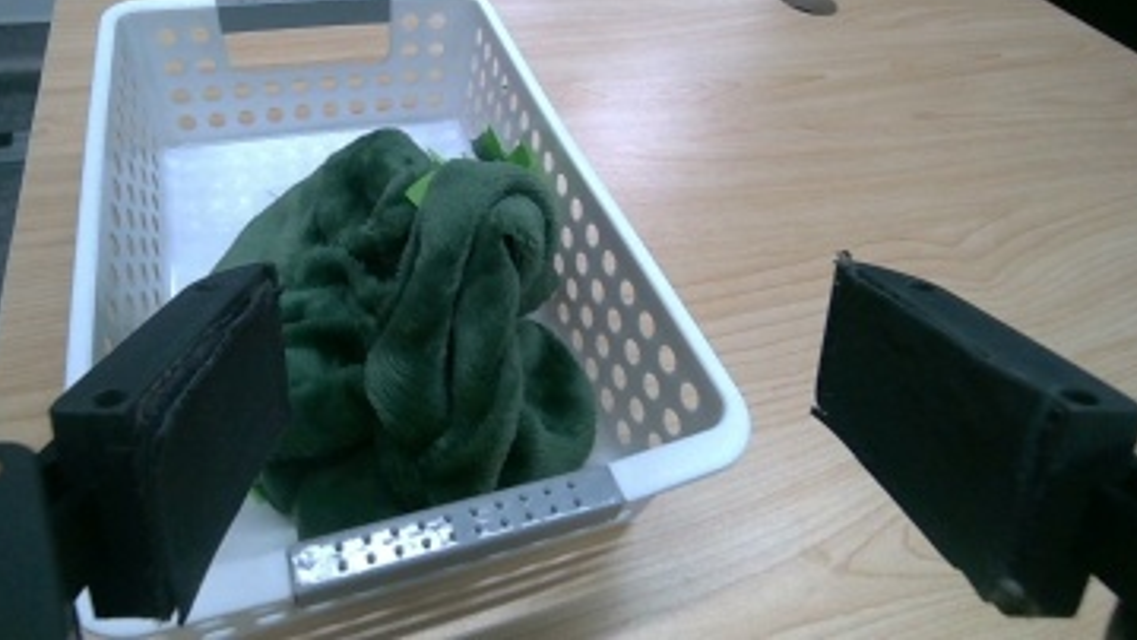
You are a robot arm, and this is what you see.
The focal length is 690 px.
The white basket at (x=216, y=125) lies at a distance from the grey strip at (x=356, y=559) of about 25.6cm.
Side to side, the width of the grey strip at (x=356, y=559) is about 1.4cm.
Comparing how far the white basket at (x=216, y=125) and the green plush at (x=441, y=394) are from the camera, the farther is the white basket.
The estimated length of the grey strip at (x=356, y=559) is 7.9cm.
